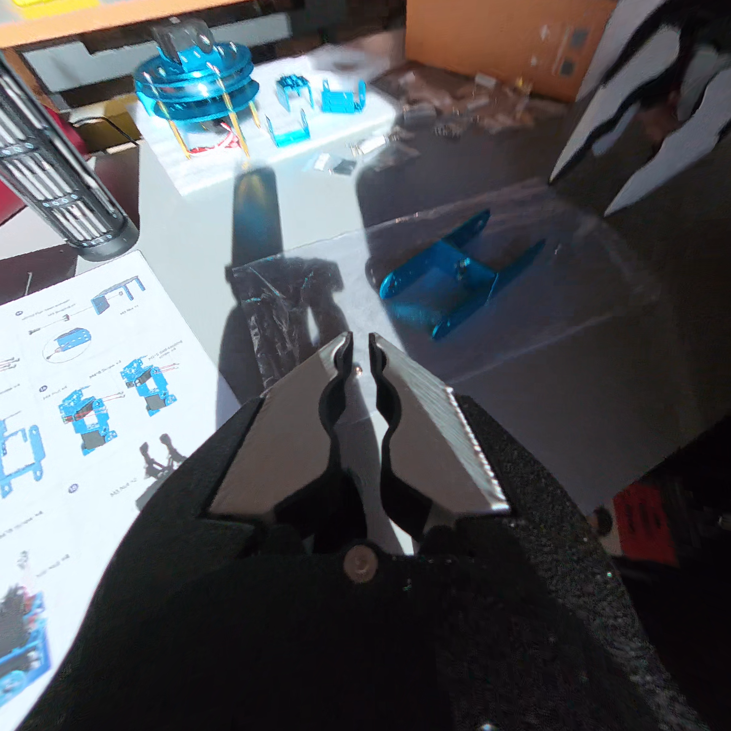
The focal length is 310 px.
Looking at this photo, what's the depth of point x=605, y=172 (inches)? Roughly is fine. 12 in
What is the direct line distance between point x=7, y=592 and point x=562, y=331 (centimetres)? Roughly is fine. 36 cm
